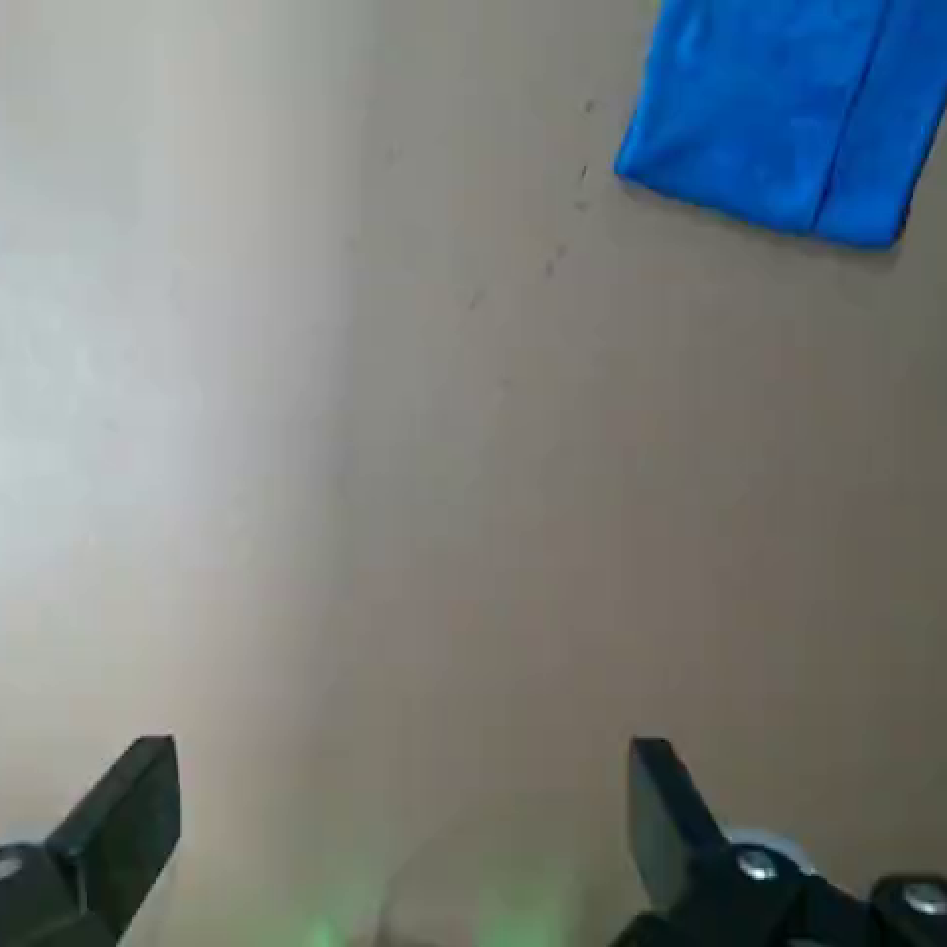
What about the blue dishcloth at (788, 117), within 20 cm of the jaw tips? no
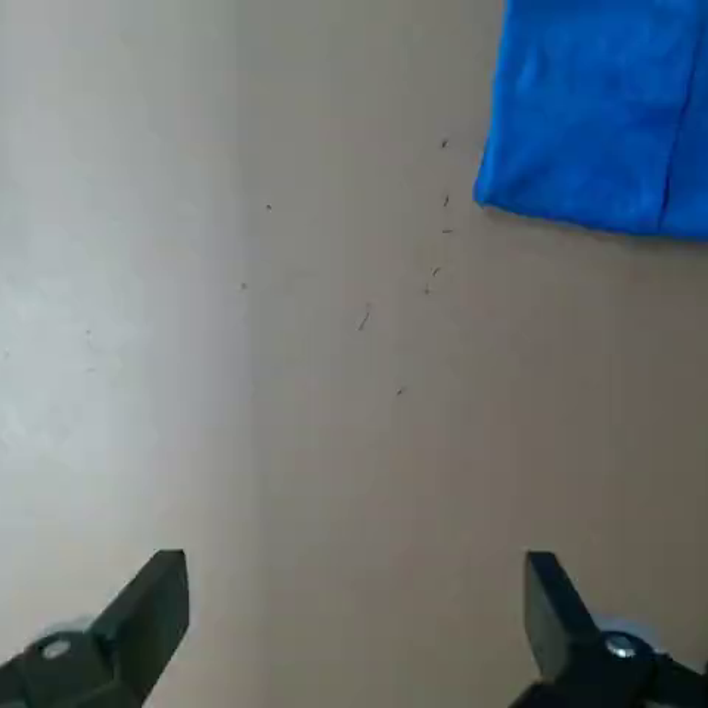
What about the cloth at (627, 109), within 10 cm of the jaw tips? no
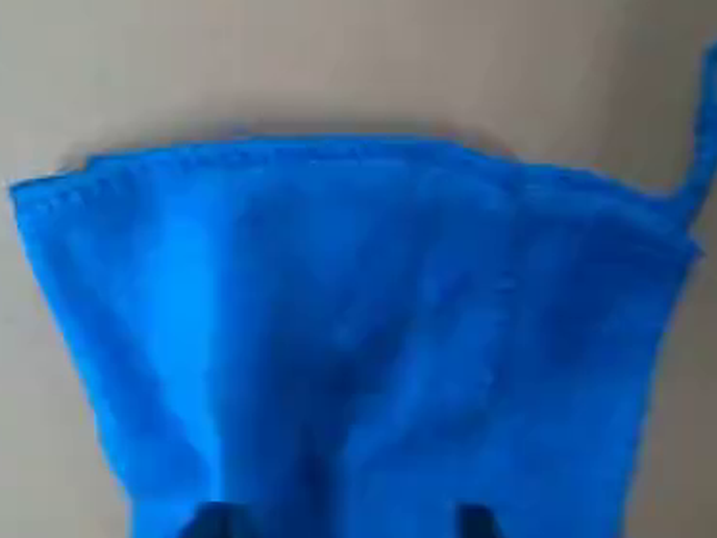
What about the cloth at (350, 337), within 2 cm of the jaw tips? no
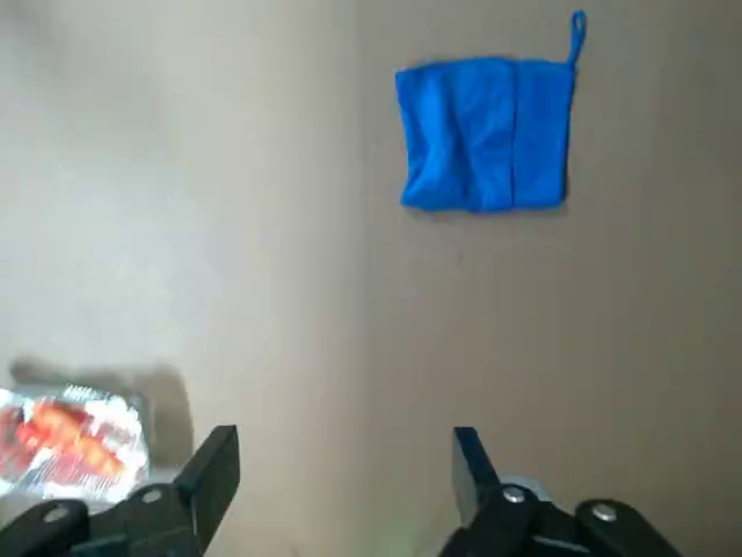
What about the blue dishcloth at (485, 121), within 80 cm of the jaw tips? yes
